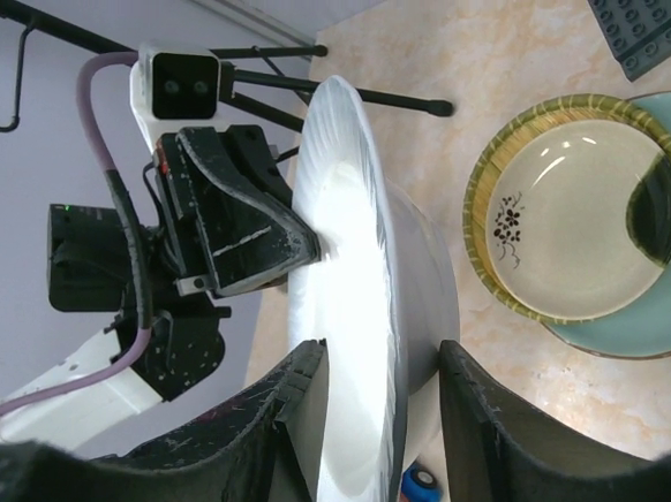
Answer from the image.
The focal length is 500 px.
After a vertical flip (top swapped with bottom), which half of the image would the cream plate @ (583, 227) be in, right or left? right
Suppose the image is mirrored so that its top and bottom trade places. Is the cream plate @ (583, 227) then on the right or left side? right
